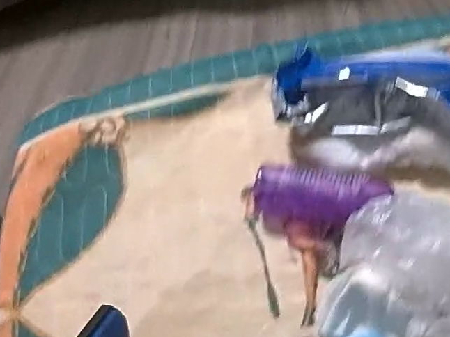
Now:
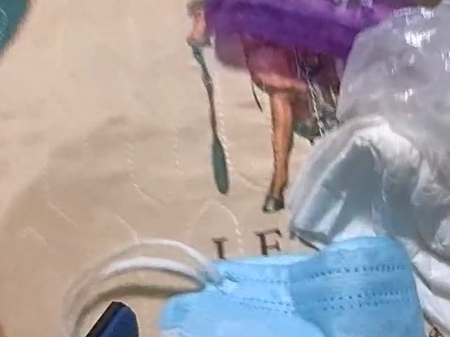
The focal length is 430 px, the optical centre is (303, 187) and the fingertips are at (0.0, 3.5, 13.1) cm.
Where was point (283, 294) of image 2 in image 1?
out of view
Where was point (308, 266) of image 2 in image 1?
out of view
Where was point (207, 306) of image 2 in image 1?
out of view
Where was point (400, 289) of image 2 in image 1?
out of view
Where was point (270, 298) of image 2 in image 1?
out of view
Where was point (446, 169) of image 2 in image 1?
[406, 292]
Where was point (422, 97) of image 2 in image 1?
[387, 252]
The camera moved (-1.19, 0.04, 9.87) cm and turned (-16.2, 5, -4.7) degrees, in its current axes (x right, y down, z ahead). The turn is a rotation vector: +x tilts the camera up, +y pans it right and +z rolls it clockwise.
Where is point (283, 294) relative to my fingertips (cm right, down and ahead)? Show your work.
Match in image 1: out of view, so can't triangulate
Estimated depth: about 12.4 cm
Right of the camera = (x - centre x) * depth / focal length = (283 - 303) * 12.4 / 430 = -0.6 cm
Down from the camera = (y - centre y) * depth / focal length = (294 - 187) * 12.4 / 430 = 3.1 cm
Offset = (right, down, depth) - fingertips = (-0.6, 3.1, 12.4) - (0.0, 3.5, 13.1) = (-0.6, -0.4, -0.7) cm
Between the fingers? yes
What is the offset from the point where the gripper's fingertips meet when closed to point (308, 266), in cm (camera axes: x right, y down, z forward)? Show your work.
Match in image 1: out of view, so can't triangulate
Estimated depth: about 12.5 cm
Right of the camera = (x - centre x) * depth / focal length = (308 - 303) * 12.5 / 430 = 0.1 cm
Down from the camera = (y - centre y) * depth / focal length = (266 - 187) * 12.5 / 430 = 2.3 cm
Offset = (right, down, depth) - fingertips = (0.1, 2.3, 12.5) - (0.0, 3.5, 13.1) = (0.1, -1.2, -0.6) cm
Between the fingers? maybe
